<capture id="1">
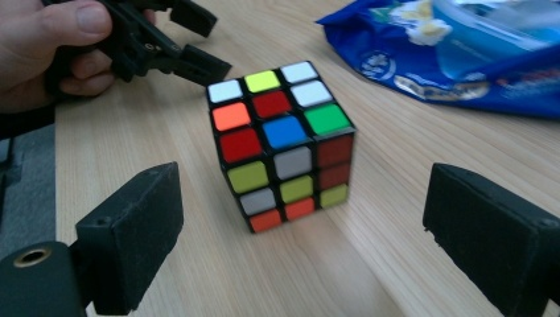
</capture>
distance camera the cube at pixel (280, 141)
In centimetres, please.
11.7 cm

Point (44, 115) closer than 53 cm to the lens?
yes

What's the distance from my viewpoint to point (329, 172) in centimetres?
13.4 cm

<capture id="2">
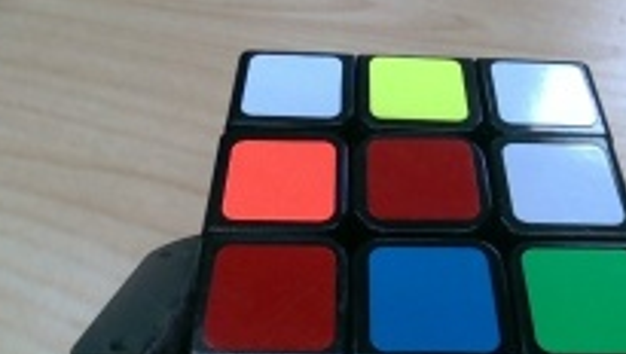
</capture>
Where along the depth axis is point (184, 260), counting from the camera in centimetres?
8.5 cm

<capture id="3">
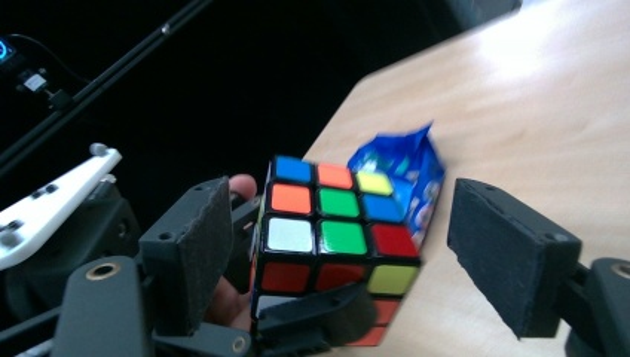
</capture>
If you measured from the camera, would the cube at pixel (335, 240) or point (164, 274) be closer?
point (164, 274)

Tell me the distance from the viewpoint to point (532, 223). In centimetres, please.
6.8 cm

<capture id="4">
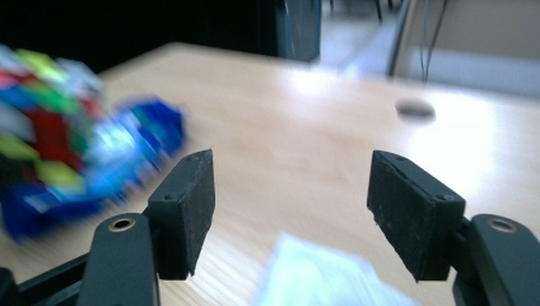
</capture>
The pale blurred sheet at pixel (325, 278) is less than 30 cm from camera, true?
yes

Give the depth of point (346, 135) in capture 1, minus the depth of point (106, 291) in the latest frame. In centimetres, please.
7.2 cm

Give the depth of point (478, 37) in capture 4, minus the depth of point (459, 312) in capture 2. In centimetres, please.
118.5 cm

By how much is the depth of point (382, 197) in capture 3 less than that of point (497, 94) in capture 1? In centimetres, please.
4.1 cm

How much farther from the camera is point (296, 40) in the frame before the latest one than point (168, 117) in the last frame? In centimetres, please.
100.7 cm

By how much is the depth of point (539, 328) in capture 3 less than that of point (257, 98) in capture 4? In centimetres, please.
36.6 cm

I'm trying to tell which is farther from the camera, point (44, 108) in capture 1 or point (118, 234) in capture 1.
point (44, 108) in capture 1

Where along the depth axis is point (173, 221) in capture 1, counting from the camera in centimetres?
8.8 cm

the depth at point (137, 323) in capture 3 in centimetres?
4.7 cm

